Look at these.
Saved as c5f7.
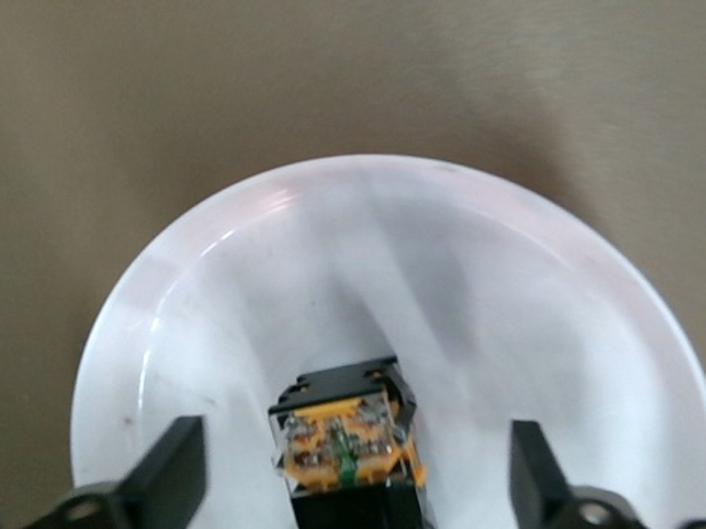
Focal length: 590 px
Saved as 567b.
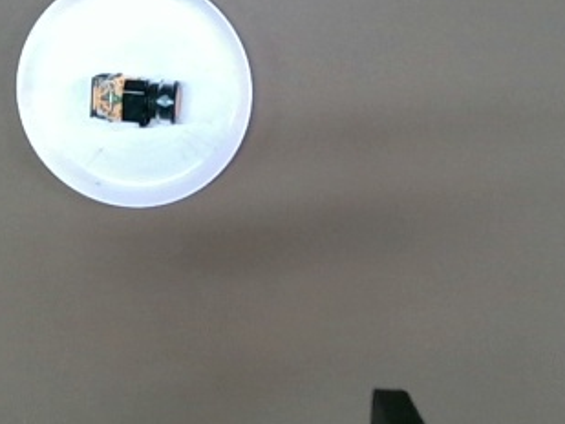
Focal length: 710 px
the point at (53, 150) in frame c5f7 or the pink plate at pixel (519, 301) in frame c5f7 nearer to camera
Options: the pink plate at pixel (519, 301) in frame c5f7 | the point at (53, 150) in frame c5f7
the pink plate at pixel (519, 301) in frame c5f7
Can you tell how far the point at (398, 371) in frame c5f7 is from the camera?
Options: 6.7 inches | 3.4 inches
6.7 inches
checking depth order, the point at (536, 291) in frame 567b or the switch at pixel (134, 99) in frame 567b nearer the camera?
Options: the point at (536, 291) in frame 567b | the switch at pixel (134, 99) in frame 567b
the switch at pixel (134, 99) in frame 567b
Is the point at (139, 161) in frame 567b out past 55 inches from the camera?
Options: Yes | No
No
